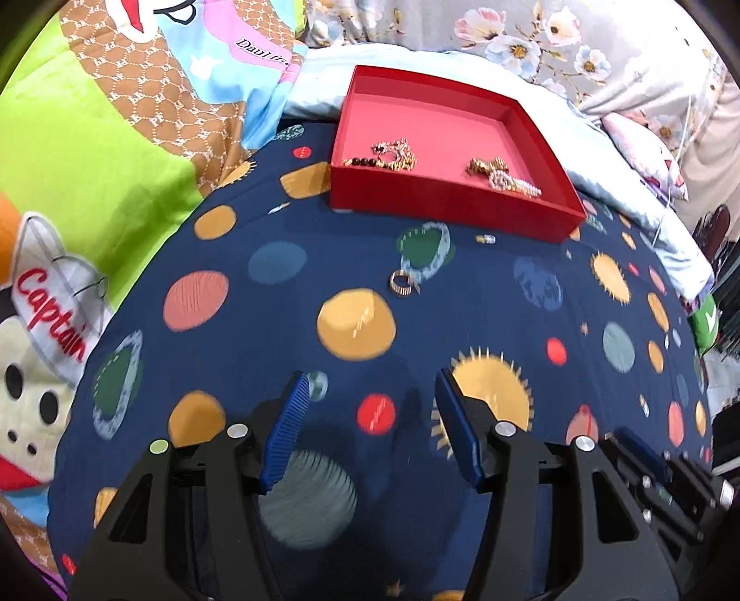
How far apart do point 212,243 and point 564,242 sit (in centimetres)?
33.4

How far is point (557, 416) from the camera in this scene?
145mm

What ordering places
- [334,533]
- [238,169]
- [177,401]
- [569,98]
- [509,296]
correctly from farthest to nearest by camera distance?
[569,98], [238,169], [509,296], [177,401], [334,533]

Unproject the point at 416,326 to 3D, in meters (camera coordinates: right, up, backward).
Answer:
(0.028, -0.016, -0.172)

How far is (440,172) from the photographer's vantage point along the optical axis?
10.48 inches

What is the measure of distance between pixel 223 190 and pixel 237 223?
0.063m

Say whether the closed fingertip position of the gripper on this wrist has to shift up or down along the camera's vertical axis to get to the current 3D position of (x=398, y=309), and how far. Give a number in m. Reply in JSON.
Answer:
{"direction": "up", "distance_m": 0.029}

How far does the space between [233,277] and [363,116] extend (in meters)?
0.257

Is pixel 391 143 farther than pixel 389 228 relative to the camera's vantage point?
Yes

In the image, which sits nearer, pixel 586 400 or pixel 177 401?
pixel 177 401

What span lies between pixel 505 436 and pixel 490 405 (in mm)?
85

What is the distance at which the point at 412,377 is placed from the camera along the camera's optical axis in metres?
0.153

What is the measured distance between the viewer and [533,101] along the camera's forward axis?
0.645 meters

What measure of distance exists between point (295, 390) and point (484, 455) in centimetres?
7.1

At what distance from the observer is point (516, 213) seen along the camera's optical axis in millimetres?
215

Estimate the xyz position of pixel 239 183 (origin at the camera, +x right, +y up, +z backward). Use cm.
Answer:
(-12.8, 11.4, -24.2)

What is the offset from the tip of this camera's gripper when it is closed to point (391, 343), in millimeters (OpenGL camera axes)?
(13, 10, -32)

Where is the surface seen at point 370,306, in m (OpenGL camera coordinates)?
(0.000, -0.004, -0.176)

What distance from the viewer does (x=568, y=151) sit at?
0.382 metres

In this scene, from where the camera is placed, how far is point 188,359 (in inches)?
5.44

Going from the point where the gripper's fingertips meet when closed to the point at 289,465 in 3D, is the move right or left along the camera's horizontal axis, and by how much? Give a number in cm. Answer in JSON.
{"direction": "left", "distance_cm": 3.9}

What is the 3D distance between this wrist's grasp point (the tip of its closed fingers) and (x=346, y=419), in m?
0.029

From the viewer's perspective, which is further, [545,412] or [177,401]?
[545,412]

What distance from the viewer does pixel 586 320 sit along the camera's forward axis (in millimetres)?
193

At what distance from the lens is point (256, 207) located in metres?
0.219

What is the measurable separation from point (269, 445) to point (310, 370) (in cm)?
7.6

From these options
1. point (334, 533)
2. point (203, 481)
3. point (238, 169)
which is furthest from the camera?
point (238, 169)
